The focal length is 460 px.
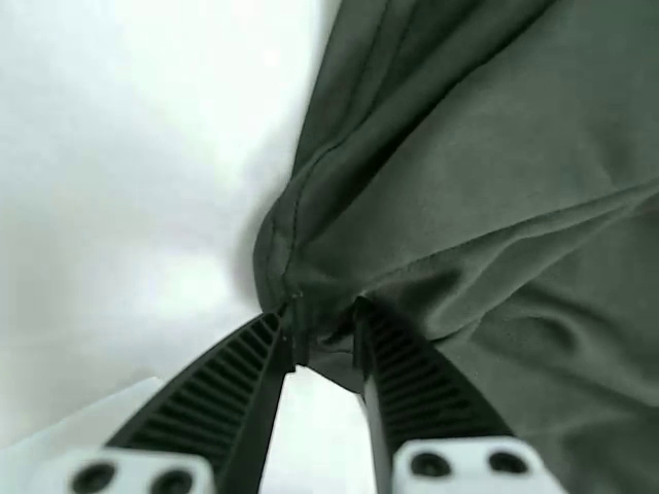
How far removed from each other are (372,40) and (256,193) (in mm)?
54

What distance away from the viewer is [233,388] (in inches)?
3.78

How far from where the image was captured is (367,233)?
0.425ft

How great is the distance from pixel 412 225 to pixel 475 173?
0.02 metres

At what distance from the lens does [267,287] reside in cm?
14.4

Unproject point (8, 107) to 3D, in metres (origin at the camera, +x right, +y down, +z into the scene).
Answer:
(-0.089, -0.039, 0.129)

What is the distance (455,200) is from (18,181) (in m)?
0.13

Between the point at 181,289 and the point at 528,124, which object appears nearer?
the point at 528,124

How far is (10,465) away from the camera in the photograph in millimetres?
181

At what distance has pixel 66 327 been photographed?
159 mm

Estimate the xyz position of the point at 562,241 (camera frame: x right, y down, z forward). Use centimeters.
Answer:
(7.1, -0.2, 14.2)

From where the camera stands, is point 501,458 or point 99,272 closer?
point 501,458

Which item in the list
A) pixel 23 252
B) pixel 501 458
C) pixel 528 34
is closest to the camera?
pixel 501 458

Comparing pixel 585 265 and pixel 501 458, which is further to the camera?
pixel 585 265

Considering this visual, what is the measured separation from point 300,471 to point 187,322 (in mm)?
80

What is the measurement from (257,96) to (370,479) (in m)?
0.15

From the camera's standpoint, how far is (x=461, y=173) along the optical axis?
4.92 inches

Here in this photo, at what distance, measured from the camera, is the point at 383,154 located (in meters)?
0.13

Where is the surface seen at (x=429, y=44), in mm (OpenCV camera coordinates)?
(26, -54, 123)

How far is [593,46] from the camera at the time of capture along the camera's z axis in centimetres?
12.0

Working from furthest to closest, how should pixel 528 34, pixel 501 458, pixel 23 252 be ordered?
1. pixel 23 252
2. pixel 528 34
3. pixel 501 458

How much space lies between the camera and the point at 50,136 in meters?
0.13

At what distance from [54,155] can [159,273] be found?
45 mm
